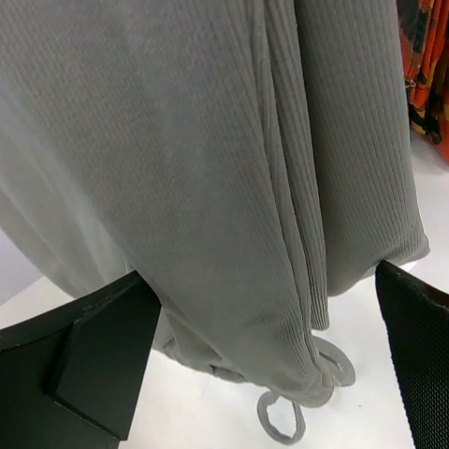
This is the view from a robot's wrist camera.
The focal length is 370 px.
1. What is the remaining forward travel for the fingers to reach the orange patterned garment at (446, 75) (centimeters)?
29 cm
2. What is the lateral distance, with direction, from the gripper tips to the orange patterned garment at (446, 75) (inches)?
right: 7 in
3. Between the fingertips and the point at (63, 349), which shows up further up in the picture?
the fingertips
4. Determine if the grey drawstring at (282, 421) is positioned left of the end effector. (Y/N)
N
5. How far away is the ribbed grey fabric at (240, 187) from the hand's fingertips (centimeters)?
6 cm
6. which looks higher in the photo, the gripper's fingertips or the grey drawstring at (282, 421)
the gripper's fingertips
